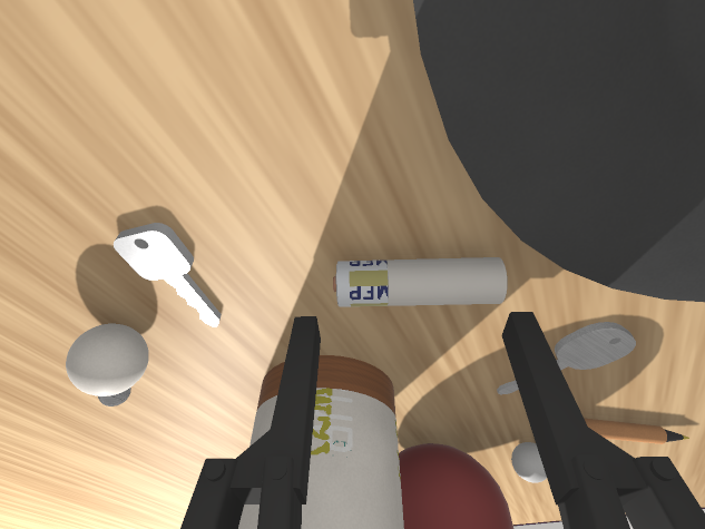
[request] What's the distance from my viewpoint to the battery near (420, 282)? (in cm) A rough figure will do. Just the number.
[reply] 11
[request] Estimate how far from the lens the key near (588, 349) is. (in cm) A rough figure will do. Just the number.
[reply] 15
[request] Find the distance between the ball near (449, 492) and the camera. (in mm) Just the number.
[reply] 180
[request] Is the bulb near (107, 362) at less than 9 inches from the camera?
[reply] Yes
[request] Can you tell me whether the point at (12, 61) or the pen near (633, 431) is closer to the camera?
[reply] point at (12, 61)
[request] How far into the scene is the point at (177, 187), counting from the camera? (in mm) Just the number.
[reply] 107
